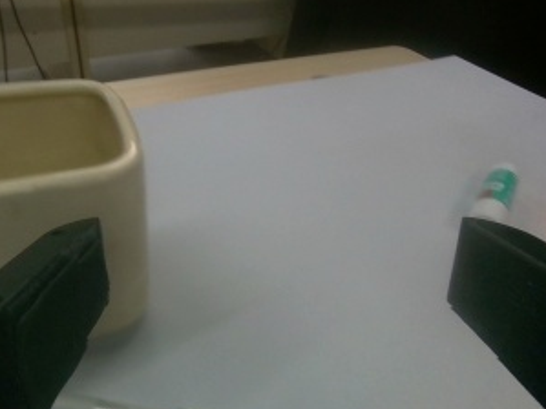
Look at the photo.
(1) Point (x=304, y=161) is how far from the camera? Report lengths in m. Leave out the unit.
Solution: 0.361
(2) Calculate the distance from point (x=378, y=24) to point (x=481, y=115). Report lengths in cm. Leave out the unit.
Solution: 90.4
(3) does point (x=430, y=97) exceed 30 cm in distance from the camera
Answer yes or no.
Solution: Yes.
